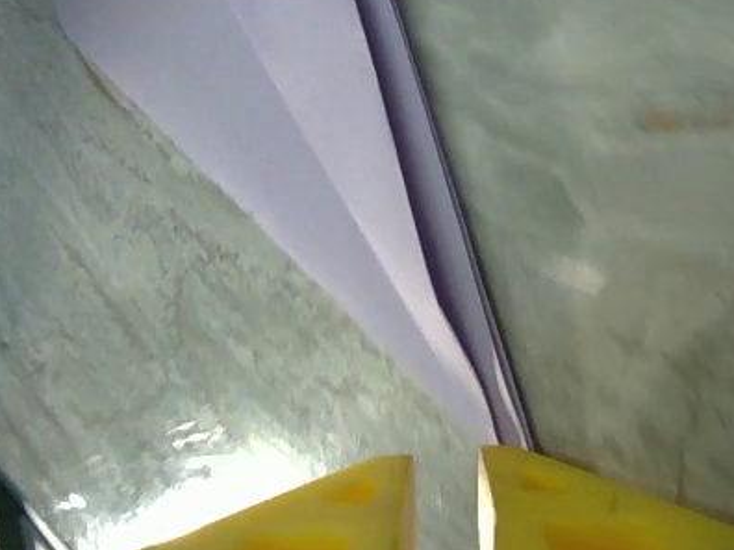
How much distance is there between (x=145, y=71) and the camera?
5.66 inches

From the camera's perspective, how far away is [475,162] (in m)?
0.090

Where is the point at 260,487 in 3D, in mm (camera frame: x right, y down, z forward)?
(-22, 45, 160)

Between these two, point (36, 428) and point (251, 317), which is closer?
point (251, 317)

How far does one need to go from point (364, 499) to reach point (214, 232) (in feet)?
0.248

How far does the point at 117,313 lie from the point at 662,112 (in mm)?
153

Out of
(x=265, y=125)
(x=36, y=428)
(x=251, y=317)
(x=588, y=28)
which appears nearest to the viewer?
(x=588, y=28)

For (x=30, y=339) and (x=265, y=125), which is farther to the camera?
(x=30, y=339)

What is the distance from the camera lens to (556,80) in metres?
0.077

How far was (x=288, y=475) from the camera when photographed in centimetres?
14.9

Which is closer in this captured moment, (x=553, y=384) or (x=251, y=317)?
(x=553, y=384)

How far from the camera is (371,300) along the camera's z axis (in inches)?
4.46

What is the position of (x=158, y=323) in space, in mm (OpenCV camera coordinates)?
(-48, 11, 173)

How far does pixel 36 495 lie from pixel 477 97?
11.12 inches

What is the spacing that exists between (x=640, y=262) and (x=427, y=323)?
36 mm

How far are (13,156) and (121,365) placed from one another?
0.225ft

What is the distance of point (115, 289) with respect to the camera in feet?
0.610

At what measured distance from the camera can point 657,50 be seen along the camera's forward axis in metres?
0.068

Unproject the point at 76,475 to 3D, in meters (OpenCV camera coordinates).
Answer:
(-0.095, 0.066, 0.256)

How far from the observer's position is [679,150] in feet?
0.228

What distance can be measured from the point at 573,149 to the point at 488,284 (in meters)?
0.023

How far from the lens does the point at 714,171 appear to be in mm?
67

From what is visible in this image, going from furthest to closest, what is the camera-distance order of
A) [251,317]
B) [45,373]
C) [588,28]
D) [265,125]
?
[45,373] → [251,317] → [265,125] → [588,28]
